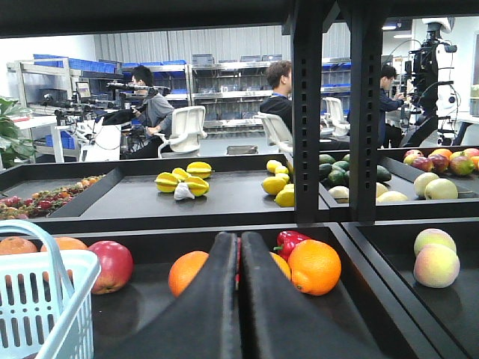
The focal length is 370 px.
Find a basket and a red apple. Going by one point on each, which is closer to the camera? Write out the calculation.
Basket: pixel (46, 315), depth ~ 53.6 cm
Red apple: pixel (115, 257), depth ~ 69.4 cm
Compare the depths: 53.6 < 69.4
Closer: basket
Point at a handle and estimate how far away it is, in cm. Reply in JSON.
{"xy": [19, 226], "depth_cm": 37.5}
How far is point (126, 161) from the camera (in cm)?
161.7
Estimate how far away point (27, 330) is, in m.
0.543
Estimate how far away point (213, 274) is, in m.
0.089
